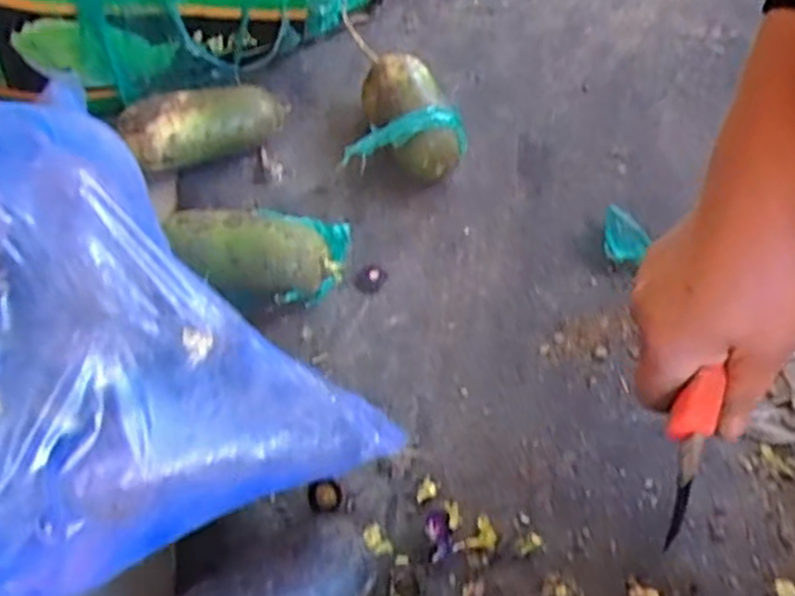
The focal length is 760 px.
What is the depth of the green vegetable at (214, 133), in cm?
69.0
